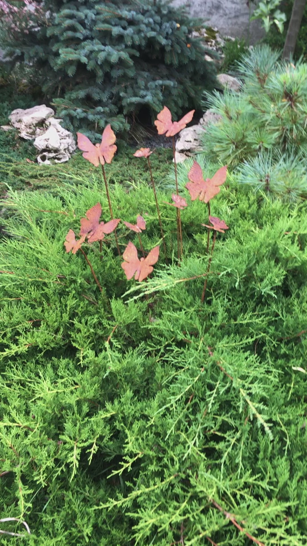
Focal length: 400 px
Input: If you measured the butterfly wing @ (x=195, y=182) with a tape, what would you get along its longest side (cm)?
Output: 11 centimetres
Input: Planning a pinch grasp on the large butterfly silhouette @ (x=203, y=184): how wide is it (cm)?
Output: 11 centimetres
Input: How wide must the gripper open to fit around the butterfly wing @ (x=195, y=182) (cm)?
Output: 5 centimetres
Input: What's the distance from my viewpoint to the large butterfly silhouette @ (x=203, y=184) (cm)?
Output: 108 centimetres
